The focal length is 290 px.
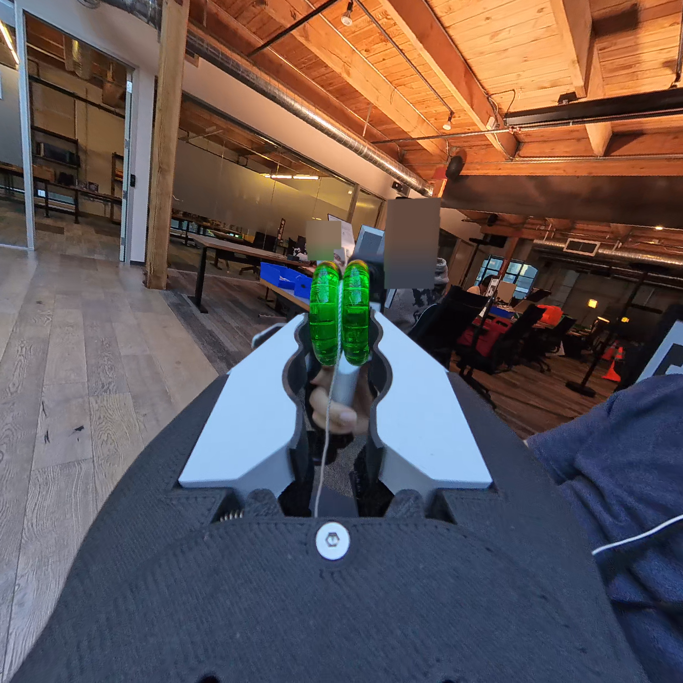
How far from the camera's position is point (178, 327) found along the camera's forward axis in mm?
2506

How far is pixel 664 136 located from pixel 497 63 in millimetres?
2388

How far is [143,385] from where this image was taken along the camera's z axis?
1.61 meters

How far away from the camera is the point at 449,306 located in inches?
57.30

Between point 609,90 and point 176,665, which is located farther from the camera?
point 609,90

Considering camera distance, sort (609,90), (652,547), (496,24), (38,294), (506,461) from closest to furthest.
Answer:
(506,461) < (652,547) < (38,294) < (496,24) < (609,90)

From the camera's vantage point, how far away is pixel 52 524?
869mm

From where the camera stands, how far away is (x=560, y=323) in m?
4.66

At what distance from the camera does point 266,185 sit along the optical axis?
16.337 ft

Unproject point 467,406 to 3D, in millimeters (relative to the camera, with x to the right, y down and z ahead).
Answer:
(36, 19, 82)

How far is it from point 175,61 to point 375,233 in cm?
313.0

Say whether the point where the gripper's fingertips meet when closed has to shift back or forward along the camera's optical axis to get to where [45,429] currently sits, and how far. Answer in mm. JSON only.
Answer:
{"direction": "forward", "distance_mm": 1022}

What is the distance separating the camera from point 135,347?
1.98 meters

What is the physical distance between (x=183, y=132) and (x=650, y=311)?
793.3cm

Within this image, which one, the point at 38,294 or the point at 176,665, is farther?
the point at 38,294

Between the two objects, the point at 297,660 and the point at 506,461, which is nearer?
the point at 297,660

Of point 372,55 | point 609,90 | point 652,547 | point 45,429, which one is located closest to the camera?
point 652,547

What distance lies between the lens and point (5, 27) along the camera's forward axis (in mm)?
2885

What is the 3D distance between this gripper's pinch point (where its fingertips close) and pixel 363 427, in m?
0.12

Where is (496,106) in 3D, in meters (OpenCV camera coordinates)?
(2.166, -3.283, 3.997)

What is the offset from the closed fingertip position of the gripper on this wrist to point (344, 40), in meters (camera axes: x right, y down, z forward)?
(0.038, -3.754, 3.437)

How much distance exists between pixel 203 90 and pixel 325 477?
514.9 cm

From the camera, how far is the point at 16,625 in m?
0.66

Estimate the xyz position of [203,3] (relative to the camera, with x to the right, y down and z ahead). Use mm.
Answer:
(-1664, -4066, 3450)

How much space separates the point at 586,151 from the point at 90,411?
6.34 meters

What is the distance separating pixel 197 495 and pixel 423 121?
247.55 inches

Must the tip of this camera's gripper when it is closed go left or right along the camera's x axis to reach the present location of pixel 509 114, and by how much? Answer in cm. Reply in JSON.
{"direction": "right", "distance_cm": 205.6}
